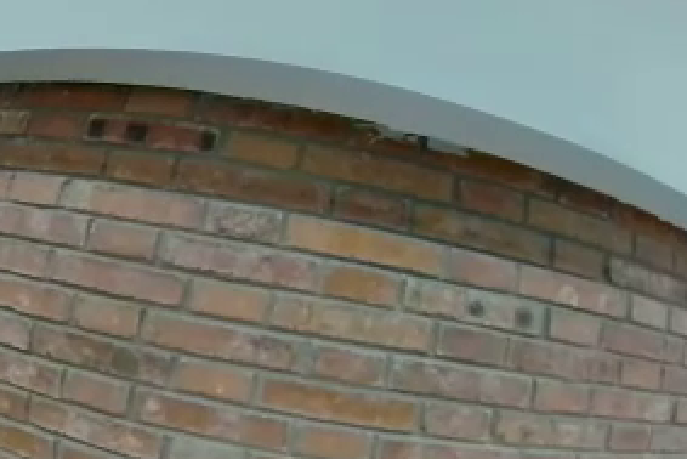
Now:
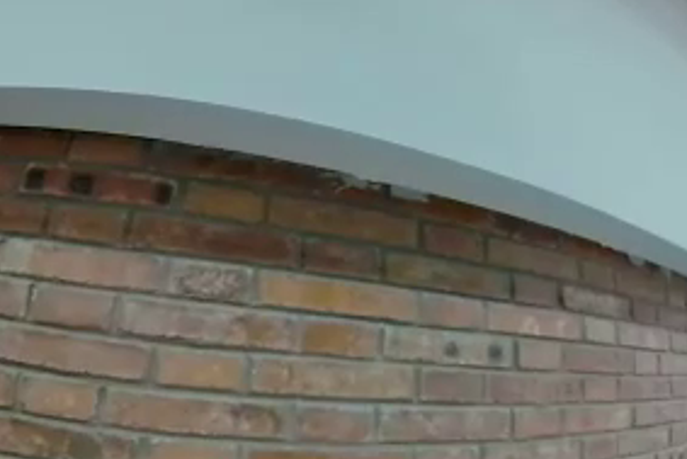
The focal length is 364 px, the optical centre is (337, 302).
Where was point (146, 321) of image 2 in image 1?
[185, 255]
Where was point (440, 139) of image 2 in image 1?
[469, 90]
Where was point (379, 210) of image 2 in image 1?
[414, 162]
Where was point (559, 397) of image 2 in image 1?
[591, 375]
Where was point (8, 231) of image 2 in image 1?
[72, 173]
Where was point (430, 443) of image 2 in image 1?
[441, 398]
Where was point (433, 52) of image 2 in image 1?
[472, 1]
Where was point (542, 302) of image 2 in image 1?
[585, 272]
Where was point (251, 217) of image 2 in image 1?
[286, 164]
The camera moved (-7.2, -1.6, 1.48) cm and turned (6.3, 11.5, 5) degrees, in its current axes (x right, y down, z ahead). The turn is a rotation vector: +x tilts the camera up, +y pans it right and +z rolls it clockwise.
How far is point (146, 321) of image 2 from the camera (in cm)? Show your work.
Match in image 1: (185, 255)
Lens distortion: too large to triangulate
Depth by eye ≈ 42.2 cm
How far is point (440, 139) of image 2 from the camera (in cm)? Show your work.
Match in image 1: (469, 90)
Lens distortion: too large to triangulate
Depth by eye ≈ 41.3 cm
